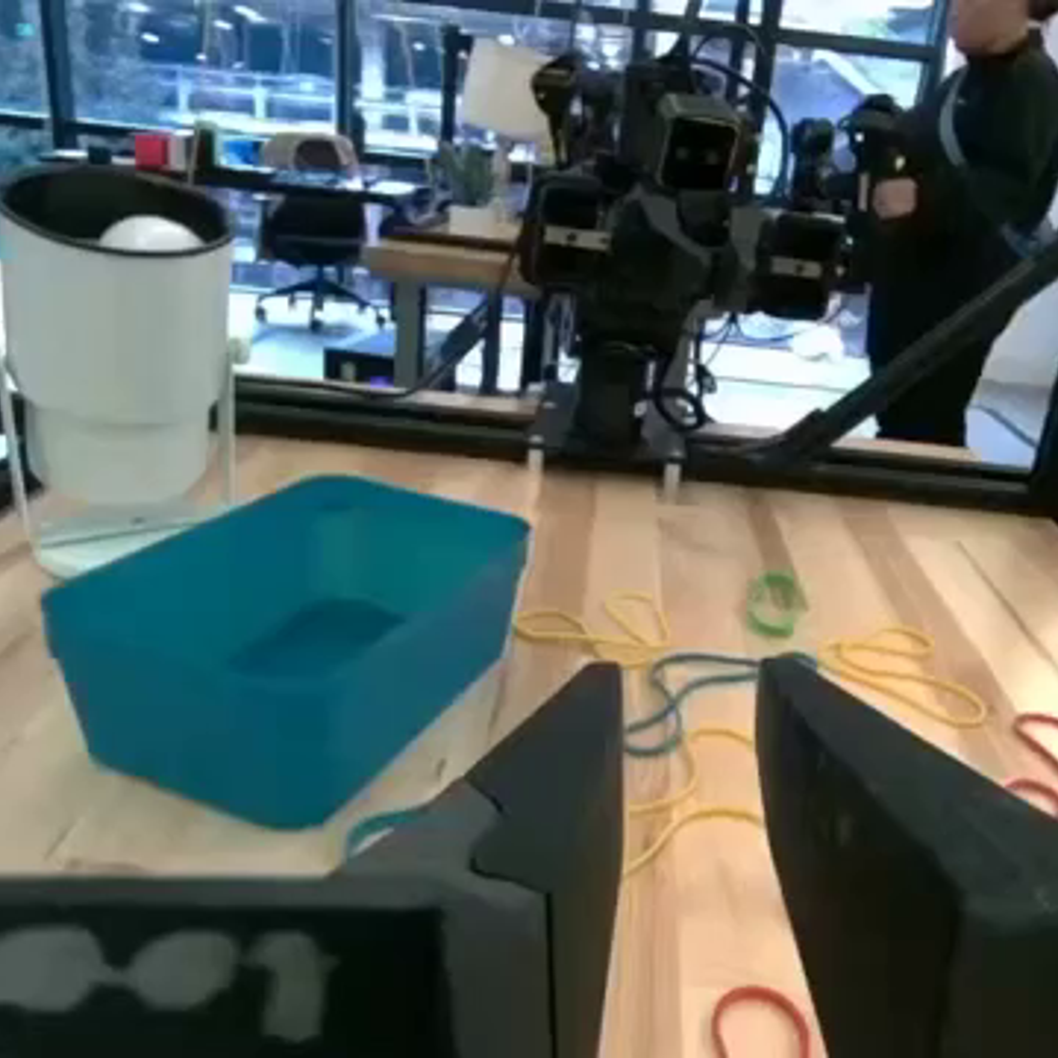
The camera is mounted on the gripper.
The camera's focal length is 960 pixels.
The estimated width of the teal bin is 19 centimetres.
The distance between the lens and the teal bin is 46 centimetres.
